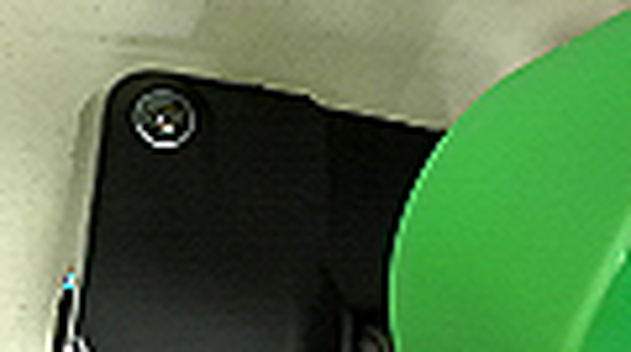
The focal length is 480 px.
Q: What's the camera's distance to the bright green bowl near 602,218 in cm? Tell me briefly.
A: 8.3 centimetres, roughly.
Q: Point 239,312 — depth in cm? Tell me briefly.
A: That's 43.8 centimetres.
Q: Point 470,344 — depth in cm? Tell me briefly.
A: Approximately 10.3 centimetres.
